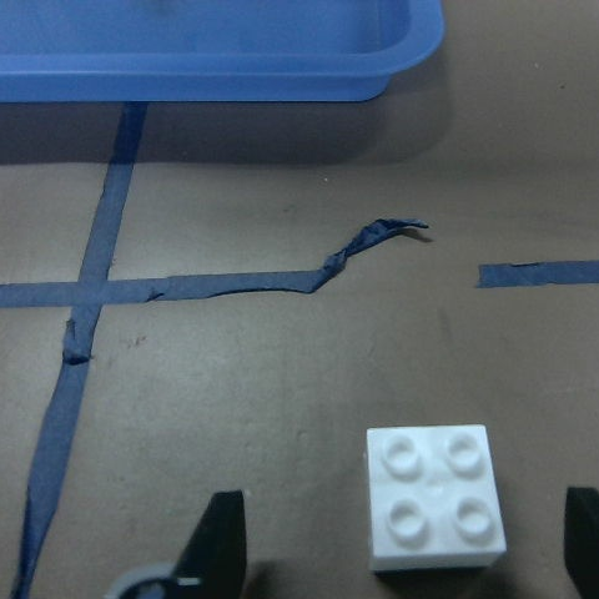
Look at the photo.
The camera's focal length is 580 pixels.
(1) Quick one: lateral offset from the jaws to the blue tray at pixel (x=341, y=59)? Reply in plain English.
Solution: Close to 19 mm left.
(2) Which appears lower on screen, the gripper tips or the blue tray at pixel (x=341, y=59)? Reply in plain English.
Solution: In the picture, the gripper tips appear lower than the blue tray at pixel (x=341, y=59).
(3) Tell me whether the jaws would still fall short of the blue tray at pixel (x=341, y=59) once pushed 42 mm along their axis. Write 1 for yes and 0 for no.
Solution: 1
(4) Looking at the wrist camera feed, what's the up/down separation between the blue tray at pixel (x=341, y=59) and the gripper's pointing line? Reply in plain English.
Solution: Should be 142 mm up.
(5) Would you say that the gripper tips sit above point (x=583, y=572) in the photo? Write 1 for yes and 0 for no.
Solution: 1.
